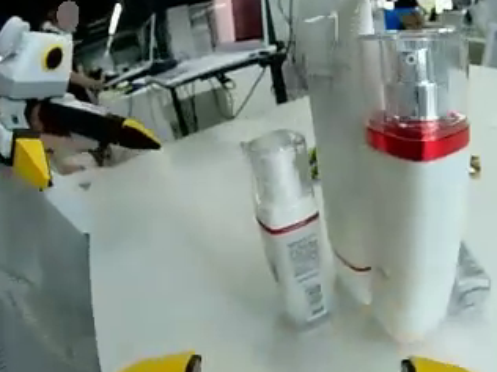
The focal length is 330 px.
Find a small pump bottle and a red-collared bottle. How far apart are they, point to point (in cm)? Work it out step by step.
Small pump bottle: at (290, 226), depth ≈ 16.2 cm
Red-collared bottle: at (419, 200), depth ≈ 12.7 cm
Offset in the image plane ≈ 5.4 cm
Depth offset = 16.2 - 12.7 = 3.5 cm
Distance = sqrt(offset in the image plane^2 + depth offset^2) = sqrt(5.4^2 + 3.5^2) = 6.4 cm
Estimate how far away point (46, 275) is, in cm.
24.6
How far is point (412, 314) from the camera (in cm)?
16.2
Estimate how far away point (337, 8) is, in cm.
13.1
